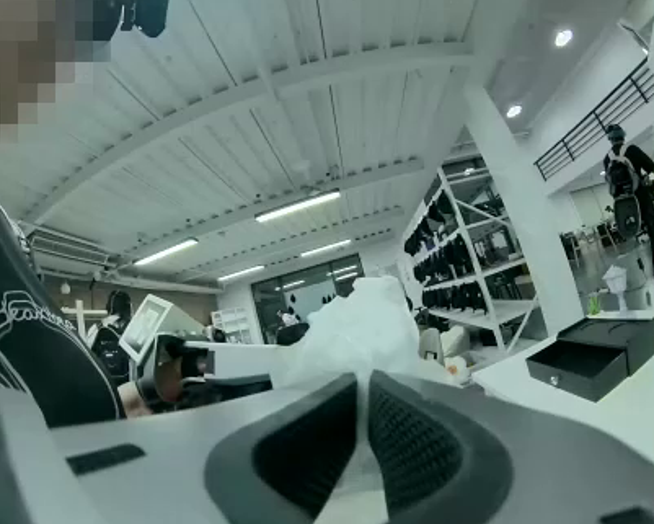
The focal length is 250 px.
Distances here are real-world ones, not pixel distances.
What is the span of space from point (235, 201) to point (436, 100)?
2870 millimetres

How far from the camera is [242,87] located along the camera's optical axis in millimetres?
1613

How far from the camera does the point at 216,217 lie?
3.687 meters

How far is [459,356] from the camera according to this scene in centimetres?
222.0

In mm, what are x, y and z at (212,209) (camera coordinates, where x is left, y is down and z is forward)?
(1665, -740, 3450)

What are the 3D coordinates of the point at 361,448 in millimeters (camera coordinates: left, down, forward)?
(-14, 88, 100)

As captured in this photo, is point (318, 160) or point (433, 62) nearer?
point (433, 62)

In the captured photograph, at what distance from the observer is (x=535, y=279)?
5.083ft

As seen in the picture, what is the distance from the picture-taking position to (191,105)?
1.659 meters

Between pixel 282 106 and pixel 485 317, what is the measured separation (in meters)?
2.616

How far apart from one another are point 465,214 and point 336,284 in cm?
329.5

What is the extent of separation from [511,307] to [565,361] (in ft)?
5.868

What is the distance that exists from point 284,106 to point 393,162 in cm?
187.6

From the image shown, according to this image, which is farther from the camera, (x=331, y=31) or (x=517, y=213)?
(x=517, y=213)

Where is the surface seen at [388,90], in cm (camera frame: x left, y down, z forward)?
(-54.2, -162.3, 198.5)

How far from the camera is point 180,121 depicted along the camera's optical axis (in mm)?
1653

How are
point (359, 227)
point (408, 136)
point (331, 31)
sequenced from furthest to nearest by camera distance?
point (359, 227)
point (408, 136)
point (331, 31)

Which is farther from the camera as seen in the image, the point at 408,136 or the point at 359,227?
the point at 359,227

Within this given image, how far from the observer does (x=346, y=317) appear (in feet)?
0.395

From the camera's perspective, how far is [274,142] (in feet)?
8.027

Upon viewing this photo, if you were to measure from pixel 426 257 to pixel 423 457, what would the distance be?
123.75 inches

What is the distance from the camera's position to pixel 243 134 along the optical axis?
7.291 feet

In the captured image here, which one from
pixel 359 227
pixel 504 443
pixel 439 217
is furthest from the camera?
pixel 359 227
